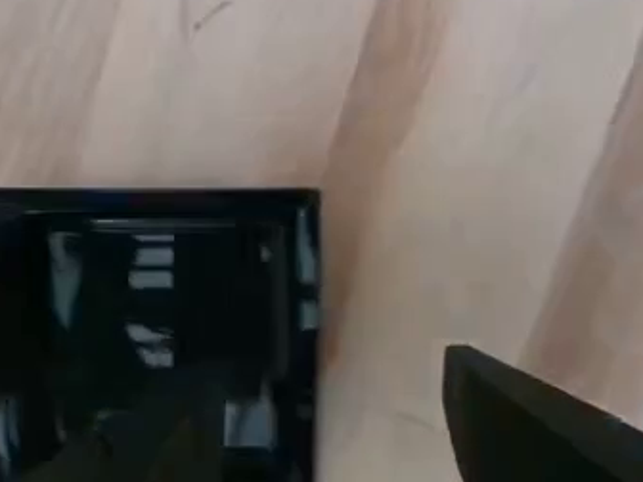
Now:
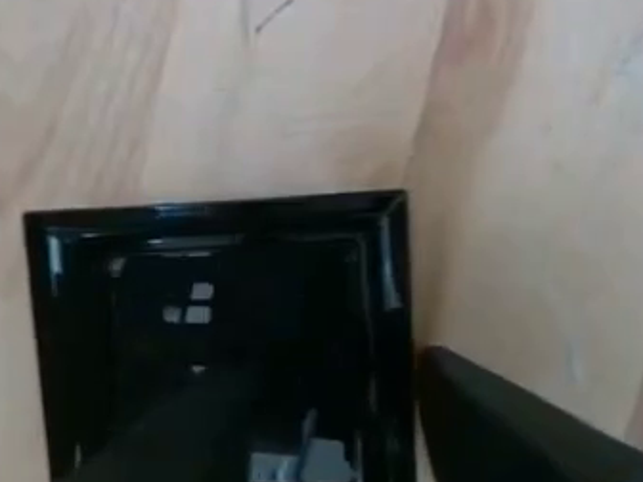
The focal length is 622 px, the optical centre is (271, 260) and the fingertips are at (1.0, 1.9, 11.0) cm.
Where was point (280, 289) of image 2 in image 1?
[205, 267]
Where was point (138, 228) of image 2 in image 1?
[76, 207]
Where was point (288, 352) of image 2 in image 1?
[210, 324]
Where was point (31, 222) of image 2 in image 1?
out of view
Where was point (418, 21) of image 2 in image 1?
[344, 30]
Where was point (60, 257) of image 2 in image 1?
out of view
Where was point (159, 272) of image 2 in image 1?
[94, 246]
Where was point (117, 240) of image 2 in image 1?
[57, 217]
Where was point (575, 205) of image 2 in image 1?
[472, 207]
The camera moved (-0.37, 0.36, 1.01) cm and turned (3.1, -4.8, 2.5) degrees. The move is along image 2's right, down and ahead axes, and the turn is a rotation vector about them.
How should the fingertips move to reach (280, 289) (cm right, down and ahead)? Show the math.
Match in image 1: (205, 267)
Lens distortion: small
Without the rotation = (205, 267) rotated by (-3.1, 4.8, -2.5) degrees = (258, 302)
Shift in x = 258 - 280 = -22 px
Pixels from centre = 258 - 271 = -13 px
Depth = (focal length * move right - pixels from centre * move ahead) / shift = (622 * (-0.37) - (-13) * 1.01) / (-22) = (-230.14 - (-13.13)) / (-22) = -217.01 / (-22) = 9.9 cm
Right of the camera = (x - centre x) * depth / focal length = (280 - 271) * 9.9 / 622 = 0.1 cm
Down from the camera = (y - centre y) * depth / focal length = (289 - 260) * 9.9 / 622 = 0.5 cm
From the fingertips = (right, down, depth) - fingertips = (0.1, 0.5, 9.9) - (1.0, 1.9, 11.0) = (-0.9, -1.4, -1.1) cm
If I closed now, would that point be between the fingertips? maybe
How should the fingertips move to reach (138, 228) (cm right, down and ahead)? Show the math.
Match in image 1: (76, 207)
Lens distortion: small
Without the rotation = (76, 207) rotated by (-3.1, 4.8, -2.5) degrees = (131, 249)
Shift in y = 249 - 228 = 21 px
Pixels from centre = 249 - 260 = -11 px
Depth = (focal length * move down - pixels from centre * move ahead) / shift = (622 * 0.36 - (-11) * 1.01) / 21 = (223.92 - (-11.11)) / 21 = 235.03 / 21 = 11.2 cm
Right of the camera = (x - centre x) * depth / focal length = (138 - 271) * 11.2 / 622 = -2.4 cm
Down from the camera = (y - centre y) * depth / focal length = (228 - 260) * 11.2 / 622 = -0.6 cm
From the fingertips = (right, down, depth) - fingertips = (-2.4, -0.6, 11.2) - (1.0, 1.9, 11.0) = (-3.4, -2.5, 0.2) cm
If I closed now, would that point be between the fingertips? no
